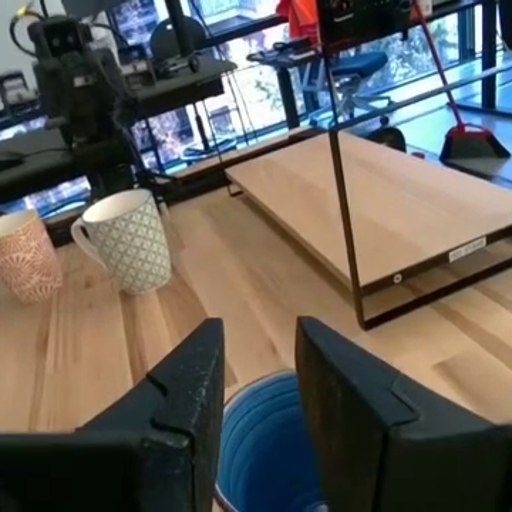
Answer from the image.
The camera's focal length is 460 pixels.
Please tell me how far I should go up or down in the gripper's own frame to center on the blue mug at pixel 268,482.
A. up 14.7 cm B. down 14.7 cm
B

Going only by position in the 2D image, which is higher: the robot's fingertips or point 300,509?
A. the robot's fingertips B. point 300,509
A

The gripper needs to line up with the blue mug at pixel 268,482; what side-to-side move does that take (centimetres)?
Right 1.6 cm.

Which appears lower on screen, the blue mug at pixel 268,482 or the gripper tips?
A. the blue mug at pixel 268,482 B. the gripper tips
A

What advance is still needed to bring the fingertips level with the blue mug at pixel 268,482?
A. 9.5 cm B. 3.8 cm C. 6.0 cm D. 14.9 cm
A

